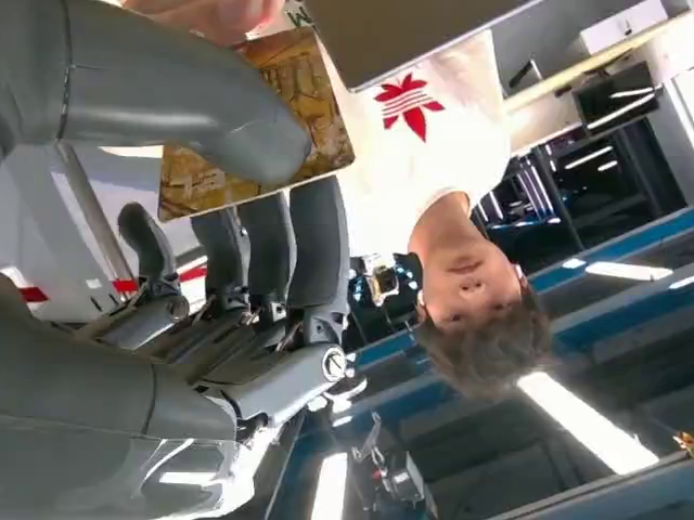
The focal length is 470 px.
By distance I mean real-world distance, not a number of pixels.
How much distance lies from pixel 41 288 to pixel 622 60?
301.0 cm

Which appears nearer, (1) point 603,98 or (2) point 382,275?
(1) point 603,98

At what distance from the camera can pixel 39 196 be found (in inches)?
50.40

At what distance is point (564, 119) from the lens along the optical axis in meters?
2.879

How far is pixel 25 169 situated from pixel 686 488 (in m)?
2.684

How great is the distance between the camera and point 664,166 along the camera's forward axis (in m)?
5.535

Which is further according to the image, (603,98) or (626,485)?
(603,98)

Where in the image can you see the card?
(311,95)

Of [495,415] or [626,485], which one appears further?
[495,415]

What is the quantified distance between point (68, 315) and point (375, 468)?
1584 mm

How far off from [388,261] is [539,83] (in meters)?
2.243

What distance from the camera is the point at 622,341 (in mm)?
3937

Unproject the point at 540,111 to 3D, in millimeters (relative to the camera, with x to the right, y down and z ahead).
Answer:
(1136, -883, 2889)

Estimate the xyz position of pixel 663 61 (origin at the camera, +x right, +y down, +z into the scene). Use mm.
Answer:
(1665, -1056, 2643)

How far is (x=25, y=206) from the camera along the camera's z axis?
4.010ft

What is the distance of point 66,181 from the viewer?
5.858 feet

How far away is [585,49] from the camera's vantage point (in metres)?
2.468

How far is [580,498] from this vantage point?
2.022 m
